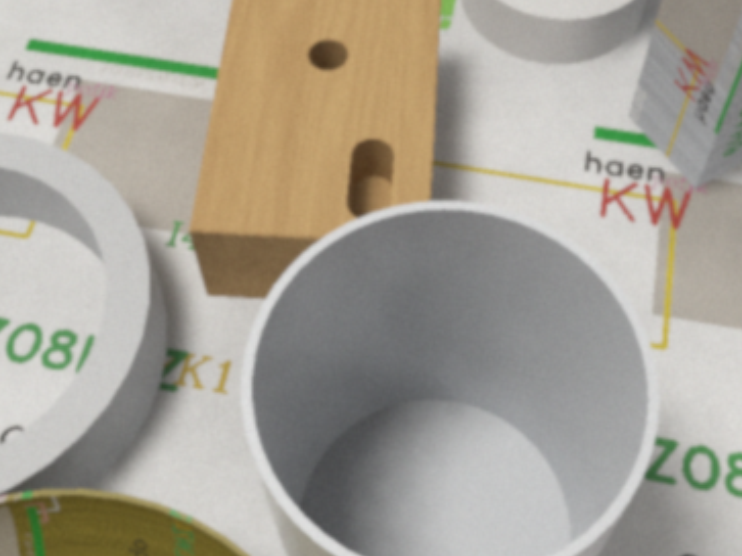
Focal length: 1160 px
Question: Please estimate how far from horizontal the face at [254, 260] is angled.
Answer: ~90°

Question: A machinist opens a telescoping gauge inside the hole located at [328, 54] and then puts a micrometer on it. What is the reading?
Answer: ~1.0 cm

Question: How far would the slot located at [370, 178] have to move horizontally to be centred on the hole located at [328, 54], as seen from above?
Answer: ~3.8 cm

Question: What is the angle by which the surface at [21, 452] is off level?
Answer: ~0°

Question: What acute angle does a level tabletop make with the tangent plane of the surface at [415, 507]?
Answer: ~0°

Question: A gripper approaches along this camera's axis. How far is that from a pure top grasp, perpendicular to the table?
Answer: ~29°

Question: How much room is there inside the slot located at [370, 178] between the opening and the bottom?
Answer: ~1.6 cm

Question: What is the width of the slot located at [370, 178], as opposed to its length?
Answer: ~1.0 cm

